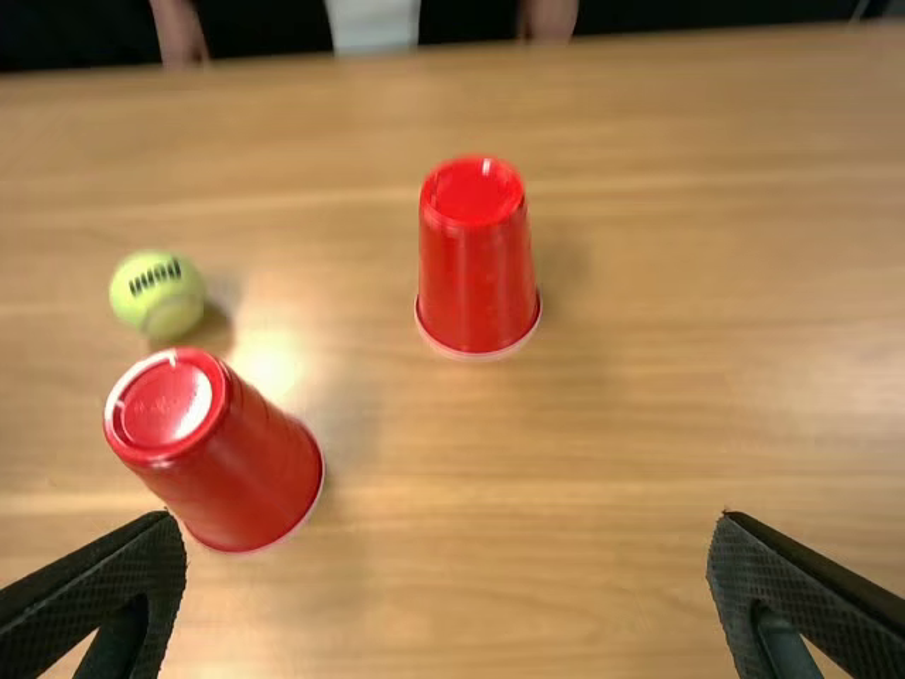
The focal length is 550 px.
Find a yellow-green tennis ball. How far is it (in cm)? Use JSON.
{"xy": [156, 286], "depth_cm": 38.2}
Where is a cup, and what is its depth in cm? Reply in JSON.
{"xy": [231, 463], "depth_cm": 27.4}
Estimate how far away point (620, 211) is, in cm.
46.3
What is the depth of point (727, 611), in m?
0.088
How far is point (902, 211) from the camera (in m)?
0.439
